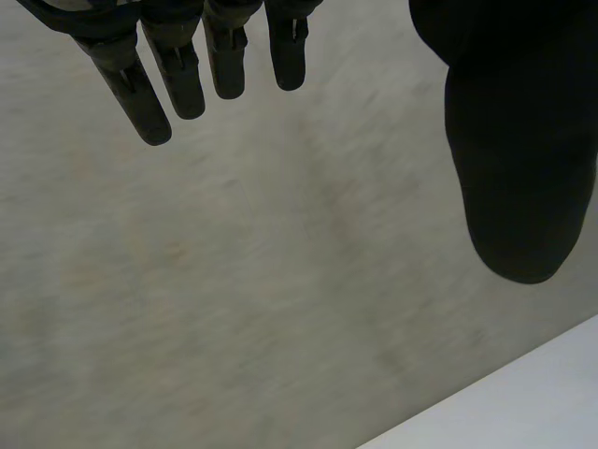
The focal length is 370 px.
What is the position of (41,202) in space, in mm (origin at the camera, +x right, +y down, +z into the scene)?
(-389, -38, 548)

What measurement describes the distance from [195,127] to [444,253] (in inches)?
19.54

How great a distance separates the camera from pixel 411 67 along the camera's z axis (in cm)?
71.7

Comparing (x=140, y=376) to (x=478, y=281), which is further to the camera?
(x=478, y=281)

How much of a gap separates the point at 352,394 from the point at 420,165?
42.9 centimetres

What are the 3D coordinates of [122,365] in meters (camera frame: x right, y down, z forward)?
(-0.264, 0.205, 0.544)

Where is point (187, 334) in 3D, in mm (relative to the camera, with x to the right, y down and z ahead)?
(-175, 166, 568)

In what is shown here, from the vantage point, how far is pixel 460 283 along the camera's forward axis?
0.68 metres

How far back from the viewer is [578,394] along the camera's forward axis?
1.664 ft

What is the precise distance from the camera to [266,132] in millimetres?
638

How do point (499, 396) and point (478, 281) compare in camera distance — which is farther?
point (478, 281)

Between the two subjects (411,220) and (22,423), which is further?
(411,220)

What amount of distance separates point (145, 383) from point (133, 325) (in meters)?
0.09

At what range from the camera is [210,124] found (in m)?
0.62

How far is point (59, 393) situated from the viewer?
522mm

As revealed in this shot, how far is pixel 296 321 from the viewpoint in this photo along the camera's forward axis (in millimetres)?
606

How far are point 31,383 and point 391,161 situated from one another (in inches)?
26.44

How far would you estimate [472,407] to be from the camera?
0.57 m

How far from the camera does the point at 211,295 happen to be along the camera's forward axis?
58.3 centimetres

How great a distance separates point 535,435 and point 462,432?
9.4cm

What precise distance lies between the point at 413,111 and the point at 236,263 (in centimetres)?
44.0
